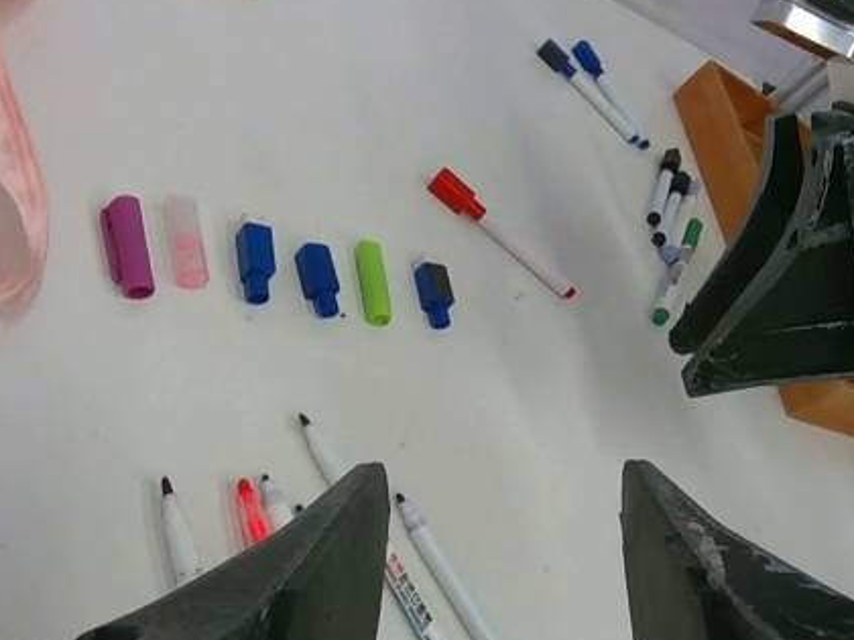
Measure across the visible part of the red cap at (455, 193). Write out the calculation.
True size ≈ 3.4 cm
Edge pixels: (435, 177), (482, 215)
Size in the image = √((482 − 435)² + (215 − 177)²) = 60 px
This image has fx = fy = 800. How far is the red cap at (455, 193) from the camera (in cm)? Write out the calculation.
Distance from the camera = focal length × true size / size in the image = 800 × 3.4 / 60 = 45.3 cm
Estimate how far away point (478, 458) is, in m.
0.368
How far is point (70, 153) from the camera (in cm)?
31.1
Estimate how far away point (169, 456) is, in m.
0.277
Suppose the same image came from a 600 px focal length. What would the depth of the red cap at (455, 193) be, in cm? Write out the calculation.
Distance from the camera = focal length × true size / size in the image = 600 × 3.4 / 60 = 34.0 cm
